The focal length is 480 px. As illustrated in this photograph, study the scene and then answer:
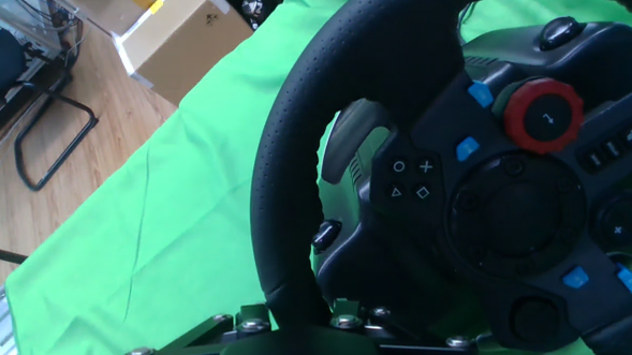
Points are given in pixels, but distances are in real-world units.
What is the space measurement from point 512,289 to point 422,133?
10.3cm

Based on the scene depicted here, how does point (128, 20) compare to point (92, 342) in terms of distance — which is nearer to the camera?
point (92, 342)

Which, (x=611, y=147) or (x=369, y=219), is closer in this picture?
(x=611, y=147)

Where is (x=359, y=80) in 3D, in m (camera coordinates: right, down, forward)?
(0.020, -0.045, 0.224)

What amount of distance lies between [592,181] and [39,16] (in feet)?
11.896

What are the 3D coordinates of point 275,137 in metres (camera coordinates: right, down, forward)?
(-0.019, -0.019, 0.229)

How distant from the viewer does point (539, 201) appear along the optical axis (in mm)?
254

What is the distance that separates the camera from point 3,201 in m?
2.810

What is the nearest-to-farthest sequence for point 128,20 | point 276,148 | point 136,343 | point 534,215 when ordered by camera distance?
point 276,148
point 534,215
point 136,343
point 128,20

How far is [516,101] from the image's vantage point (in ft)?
0.766

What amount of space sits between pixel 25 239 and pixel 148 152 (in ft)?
7.454

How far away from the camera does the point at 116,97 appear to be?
261.8 centimetres

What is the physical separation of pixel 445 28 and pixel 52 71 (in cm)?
334.8

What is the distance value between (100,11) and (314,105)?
188.4cm

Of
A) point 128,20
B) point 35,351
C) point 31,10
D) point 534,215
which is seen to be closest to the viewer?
point 534,215

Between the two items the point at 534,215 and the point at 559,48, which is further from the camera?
the point at 559,48

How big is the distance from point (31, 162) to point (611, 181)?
3134 millimetres

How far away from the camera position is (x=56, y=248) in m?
0.725

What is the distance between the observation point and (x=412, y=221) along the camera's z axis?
10.21 inches

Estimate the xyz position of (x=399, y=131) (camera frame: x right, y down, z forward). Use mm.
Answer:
(42, -23, 242)

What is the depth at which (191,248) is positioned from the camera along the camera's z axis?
59.5 centimetres

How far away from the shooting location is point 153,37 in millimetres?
1783

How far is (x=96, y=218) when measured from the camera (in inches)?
27.85
